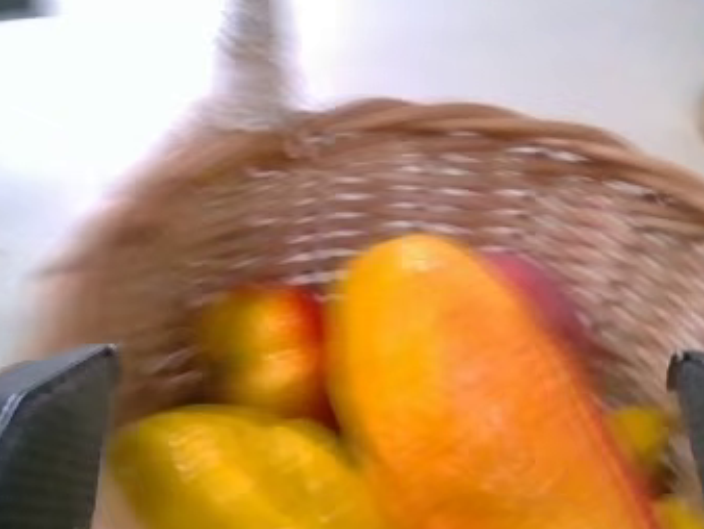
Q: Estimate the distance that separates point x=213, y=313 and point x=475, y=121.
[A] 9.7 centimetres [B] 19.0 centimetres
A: A
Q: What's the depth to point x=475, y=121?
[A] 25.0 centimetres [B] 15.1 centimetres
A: A
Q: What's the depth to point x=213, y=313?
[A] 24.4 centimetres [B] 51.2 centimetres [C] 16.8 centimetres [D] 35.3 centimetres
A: A
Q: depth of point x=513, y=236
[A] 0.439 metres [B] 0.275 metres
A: B
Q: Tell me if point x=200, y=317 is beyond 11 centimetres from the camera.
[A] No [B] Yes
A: B
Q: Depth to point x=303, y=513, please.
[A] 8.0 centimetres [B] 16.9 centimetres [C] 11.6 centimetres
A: B
